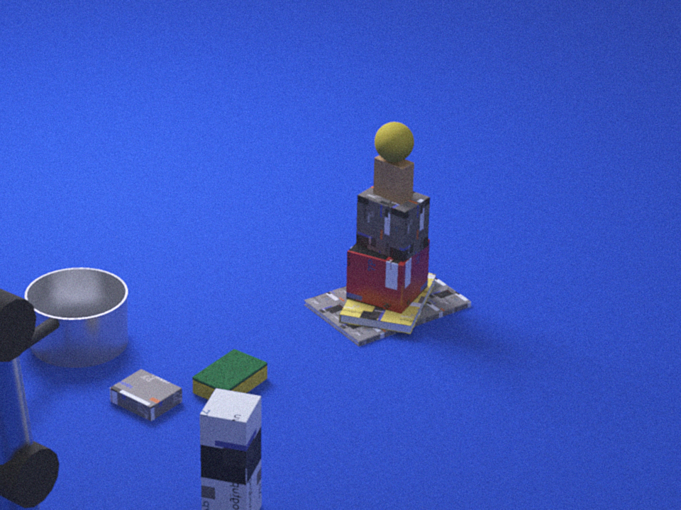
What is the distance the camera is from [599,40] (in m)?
4.57

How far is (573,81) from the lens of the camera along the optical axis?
4.38 metres

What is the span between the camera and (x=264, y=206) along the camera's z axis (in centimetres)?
384.5

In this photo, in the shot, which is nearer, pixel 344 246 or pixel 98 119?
pixel 344 246

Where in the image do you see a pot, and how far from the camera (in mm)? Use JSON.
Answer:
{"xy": [79, 302], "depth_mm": 3462}

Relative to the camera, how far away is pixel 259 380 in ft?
10.81

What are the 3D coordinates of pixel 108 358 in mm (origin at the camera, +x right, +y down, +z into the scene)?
(-386, 173, 3353)

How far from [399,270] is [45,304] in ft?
1.98

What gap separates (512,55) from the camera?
449.2 centimetres

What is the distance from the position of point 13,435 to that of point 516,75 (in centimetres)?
198.6

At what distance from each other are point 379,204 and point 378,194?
0.03m

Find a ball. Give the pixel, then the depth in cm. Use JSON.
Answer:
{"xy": [394, 142], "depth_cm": 333.4}

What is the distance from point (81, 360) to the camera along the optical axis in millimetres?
3330

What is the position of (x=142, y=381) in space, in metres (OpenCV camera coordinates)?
(-0.319, 0.204, 3.254)

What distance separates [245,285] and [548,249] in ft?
1.88

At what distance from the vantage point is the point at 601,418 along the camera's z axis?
3.23 metres

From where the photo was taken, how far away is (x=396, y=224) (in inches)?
133.50

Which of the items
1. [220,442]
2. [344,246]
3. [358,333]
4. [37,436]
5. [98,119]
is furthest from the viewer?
[98,119]

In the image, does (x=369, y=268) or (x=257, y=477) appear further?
(x=369, y=268)
